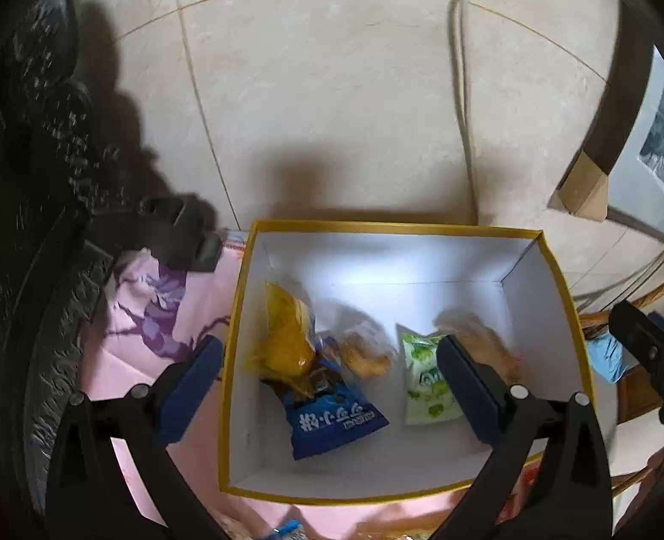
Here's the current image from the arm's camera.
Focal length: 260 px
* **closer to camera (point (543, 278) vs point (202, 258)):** Point (543, 278)
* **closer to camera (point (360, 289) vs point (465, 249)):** Point (465, 249)
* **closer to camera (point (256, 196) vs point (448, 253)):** Point (448, 253)
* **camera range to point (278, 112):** 9 inches
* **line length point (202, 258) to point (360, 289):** 8 inches
